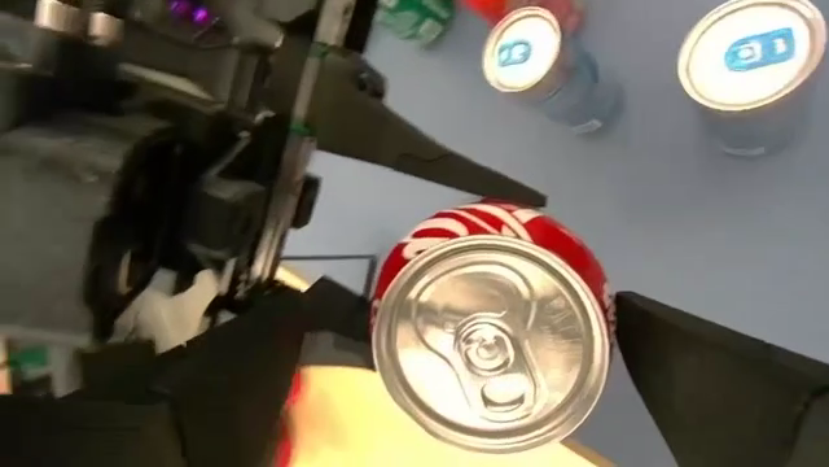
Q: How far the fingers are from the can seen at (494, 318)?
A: About 14 mm from the can seen at (494, 318).
